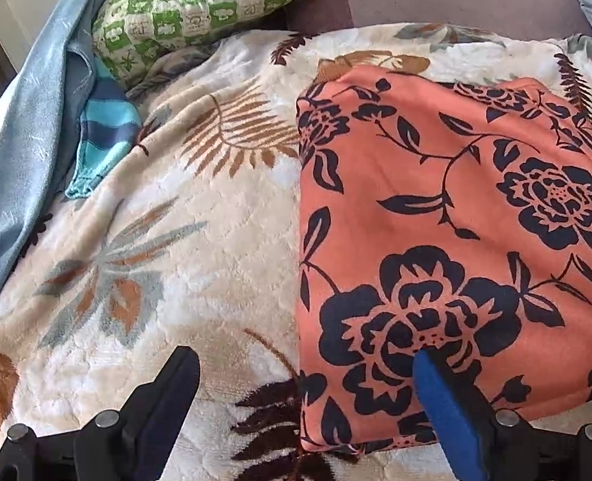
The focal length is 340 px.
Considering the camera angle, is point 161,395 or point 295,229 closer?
point 161,395

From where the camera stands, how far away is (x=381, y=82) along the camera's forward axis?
23.3 centimetres

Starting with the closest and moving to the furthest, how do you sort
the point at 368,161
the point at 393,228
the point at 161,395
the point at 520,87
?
1. the point at 161,395
2. the point at 393,228
3. the point at 368,161
4. the point at 520,87

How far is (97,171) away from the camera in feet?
1.062

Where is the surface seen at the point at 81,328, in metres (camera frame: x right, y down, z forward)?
(-0.159, 0.062, 0.206)

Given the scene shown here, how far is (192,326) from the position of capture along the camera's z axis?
0.621 ft

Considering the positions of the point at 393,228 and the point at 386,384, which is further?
the point at 393,228

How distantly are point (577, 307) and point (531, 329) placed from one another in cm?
2.5

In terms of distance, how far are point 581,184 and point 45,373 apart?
0.383 m

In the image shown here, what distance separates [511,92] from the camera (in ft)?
0.689

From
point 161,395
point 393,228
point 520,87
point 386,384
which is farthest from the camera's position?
point 520,87

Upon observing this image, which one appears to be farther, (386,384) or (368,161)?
(368,161)

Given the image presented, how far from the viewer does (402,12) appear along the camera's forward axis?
16.66 inches

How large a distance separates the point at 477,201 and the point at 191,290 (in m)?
0.178

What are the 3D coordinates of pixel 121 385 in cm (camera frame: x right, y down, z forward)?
(-10.5, 8.5, 16.8)

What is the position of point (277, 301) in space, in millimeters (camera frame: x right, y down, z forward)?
(-11, 36, 194)

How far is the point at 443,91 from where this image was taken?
21.6cm

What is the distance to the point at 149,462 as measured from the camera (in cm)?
6.4

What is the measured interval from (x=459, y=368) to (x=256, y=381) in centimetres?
10.0

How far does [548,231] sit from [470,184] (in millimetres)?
50

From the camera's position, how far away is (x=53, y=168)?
326mm

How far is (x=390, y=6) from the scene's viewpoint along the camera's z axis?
1.379 ft

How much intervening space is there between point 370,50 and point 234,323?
399 mm
